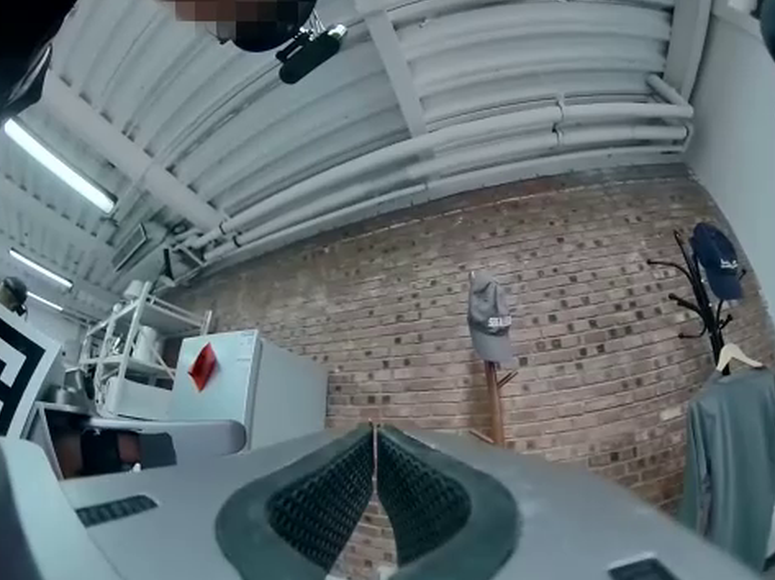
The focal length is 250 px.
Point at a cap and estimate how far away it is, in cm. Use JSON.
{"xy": [487, 305], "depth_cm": 68.5}
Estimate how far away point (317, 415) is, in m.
1.115
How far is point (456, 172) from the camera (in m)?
1.378
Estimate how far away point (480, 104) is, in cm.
124.4
